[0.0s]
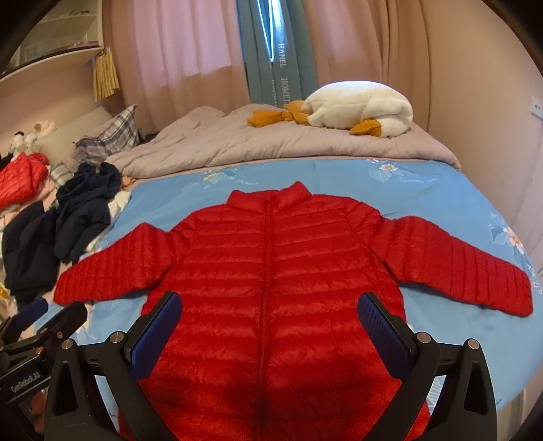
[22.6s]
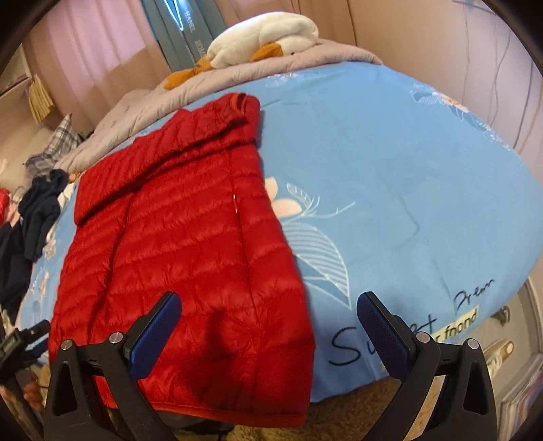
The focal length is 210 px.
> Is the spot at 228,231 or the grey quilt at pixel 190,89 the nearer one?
spot at 228,231
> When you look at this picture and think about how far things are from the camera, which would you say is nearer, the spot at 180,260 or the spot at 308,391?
spot at 308,391
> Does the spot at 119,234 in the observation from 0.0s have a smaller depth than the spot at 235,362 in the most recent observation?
Nope.
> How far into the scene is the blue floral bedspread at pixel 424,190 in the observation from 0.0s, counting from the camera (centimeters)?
47.3
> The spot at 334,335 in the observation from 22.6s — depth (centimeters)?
13.3
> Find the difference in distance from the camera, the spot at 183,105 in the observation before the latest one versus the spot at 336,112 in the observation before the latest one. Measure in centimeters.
51.6
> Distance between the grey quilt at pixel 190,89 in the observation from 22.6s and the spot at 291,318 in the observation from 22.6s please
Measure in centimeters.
81.3
